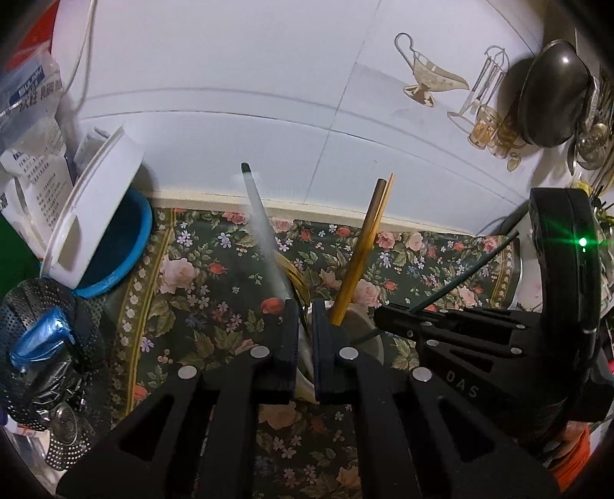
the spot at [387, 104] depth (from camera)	0.24 metres.
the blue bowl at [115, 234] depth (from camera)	0.23 metres.
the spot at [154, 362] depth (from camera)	0.20 metres.
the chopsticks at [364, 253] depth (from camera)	0.19 metres.
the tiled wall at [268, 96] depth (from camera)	0.23 metres.
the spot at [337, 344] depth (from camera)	0.08 metres.
